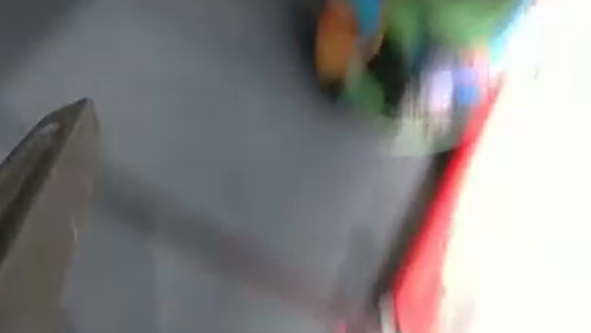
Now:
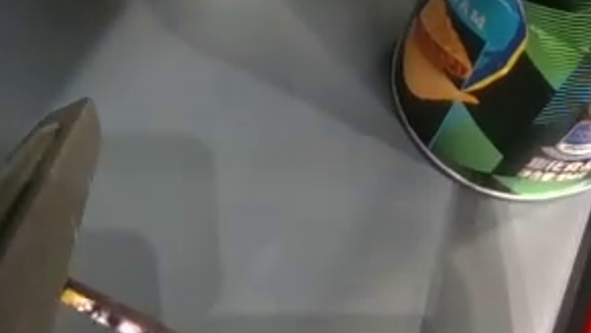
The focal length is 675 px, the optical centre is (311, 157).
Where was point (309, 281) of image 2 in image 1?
[231, 163]
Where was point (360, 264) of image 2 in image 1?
[269, 155]
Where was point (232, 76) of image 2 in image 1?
[187, 24]
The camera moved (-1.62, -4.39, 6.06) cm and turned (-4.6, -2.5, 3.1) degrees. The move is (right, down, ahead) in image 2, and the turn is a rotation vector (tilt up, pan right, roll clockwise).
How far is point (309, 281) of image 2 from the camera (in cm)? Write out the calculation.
In image 1: (231, 163)
Lens distortion: small
With the camera's turn undone = (231, 163) rotated by (4.6, 2.5, -3.1) degrees = (260, 112)
Parallax in y = 112 - 281 = -169 px
Pixels from centre = 112 - 157 = -45 px
Depth = (focal length · move down - pixels from centre · move ahead) / parallax = (675 · (-4.39) - (-45) · 6.06) / (-169) = (-2963.25 - (-272.7)) / (-169) = -2690.55 / (-169) = 15.9 cm
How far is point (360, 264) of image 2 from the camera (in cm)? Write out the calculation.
In image 1: (269, 155)
Lens distortion: small
With the camera's turn undone = (269, 155) rotated by (4.6, 2.5, -3.1) degrees = (297, 102)
Parallax in y = 102 - 264 = -162 px
Pixels from centre = 102 - 157 = -55 px
Depth = (focal length · move down - pixels from centre · move ahead) / parallax = (675 · (-4.39) - (-55) · 6.06) / (-162) = (-2963.25 - (-333.3)) / (-162) = -2629.95 / (-162) = 16.2 cm
